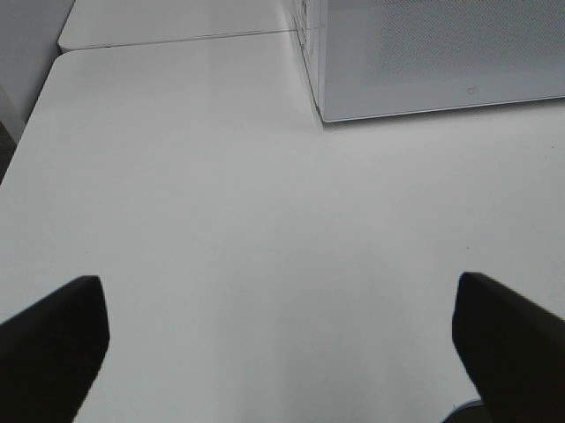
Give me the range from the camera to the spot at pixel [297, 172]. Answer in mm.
511 mm
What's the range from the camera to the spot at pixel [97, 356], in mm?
115 mm
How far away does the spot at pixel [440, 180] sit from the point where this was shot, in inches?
19.2 in
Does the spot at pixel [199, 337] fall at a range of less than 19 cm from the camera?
nope
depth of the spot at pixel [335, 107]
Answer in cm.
52.5 cm
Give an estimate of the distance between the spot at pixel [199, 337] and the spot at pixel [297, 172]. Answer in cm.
22.0 cm
